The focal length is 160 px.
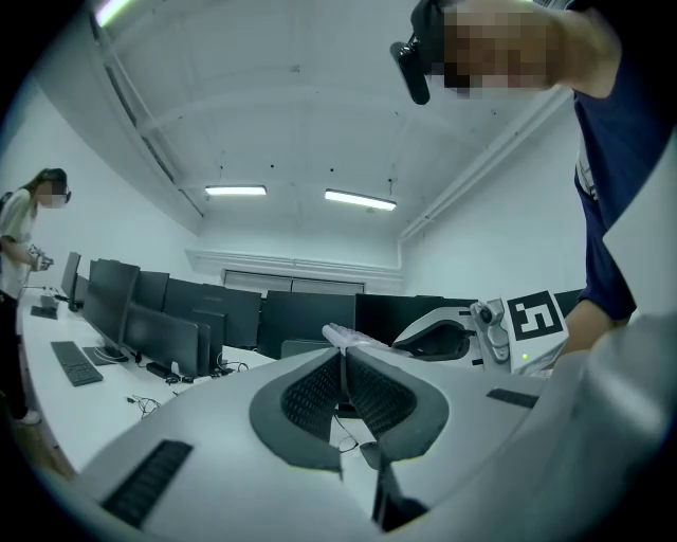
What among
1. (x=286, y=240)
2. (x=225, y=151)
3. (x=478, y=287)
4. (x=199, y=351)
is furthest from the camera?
(x=286, y=240)

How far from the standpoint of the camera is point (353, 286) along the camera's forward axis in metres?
3.85

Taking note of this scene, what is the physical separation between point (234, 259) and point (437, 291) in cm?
414.3

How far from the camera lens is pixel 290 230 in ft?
11.96

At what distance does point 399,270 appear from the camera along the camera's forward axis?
3.46m

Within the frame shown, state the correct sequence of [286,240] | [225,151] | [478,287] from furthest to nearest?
[286,240] → [225,151] → [478,287]

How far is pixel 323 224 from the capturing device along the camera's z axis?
3.76m

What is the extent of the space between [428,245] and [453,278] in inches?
38.91

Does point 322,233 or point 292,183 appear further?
point 322,233

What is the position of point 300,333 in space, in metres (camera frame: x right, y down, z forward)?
(-0.205, 0.336, 0.790)

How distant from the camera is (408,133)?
5.802ft

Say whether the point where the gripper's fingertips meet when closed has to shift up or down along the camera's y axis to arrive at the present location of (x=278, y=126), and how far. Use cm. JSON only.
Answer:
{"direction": "up", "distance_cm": 212.4}

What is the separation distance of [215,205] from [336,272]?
11.730 ft

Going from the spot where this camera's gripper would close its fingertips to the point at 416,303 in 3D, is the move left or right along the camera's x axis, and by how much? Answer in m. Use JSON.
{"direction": "right", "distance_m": 0.238}

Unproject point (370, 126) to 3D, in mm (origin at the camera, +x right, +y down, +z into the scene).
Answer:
(421, -1980, 1757)

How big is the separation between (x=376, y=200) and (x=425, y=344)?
2583mm

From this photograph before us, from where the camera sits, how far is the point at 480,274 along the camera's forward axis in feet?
5.94

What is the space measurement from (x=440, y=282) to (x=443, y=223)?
1097 mm

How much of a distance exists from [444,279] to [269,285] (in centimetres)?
366.3

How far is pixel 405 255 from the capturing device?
3.89 meters

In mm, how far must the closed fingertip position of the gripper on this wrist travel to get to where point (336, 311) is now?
685

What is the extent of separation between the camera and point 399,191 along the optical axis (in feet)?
9.30

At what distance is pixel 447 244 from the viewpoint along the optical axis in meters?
2.53

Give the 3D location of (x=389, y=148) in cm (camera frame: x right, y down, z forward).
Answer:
(75.8, -185.4, 205.5)

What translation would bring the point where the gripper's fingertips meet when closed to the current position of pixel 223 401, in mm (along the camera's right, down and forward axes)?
(-58, 4, -62)

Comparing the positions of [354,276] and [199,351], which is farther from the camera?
[354,276]
